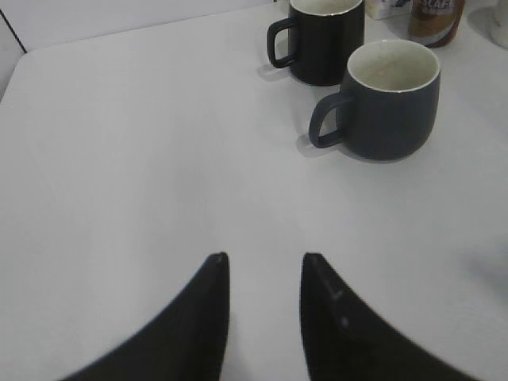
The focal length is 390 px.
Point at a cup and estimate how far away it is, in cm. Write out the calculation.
Location: (325, 32)
Endpoints: (267, 42), (362, 42)
Apparent size = 362 - 267 = 95 px
Real size ≈ 10.8 cm
Depth = focal length * real size / apparent size = 390 * 10.8 / 95 = 44.3 cm
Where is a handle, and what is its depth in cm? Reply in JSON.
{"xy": [288, 23], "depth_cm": 42.7}
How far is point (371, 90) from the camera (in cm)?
32.7
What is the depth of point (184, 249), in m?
0.33
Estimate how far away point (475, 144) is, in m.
0.38
